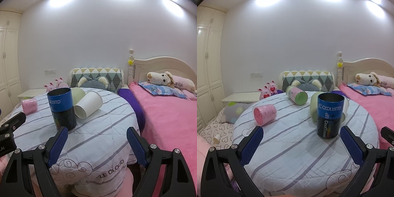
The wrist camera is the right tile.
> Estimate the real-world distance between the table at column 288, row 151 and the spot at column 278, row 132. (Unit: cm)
7.8 centimetres
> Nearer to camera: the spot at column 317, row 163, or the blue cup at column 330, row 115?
The spot at column 317, row 163
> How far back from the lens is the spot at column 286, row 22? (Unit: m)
1.048 metres
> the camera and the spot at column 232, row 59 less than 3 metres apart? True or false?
True
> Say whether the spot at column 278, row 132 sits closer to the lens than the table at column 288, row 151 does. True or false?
False
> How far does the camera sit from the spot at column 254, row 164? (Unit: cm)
14.7 centimetres
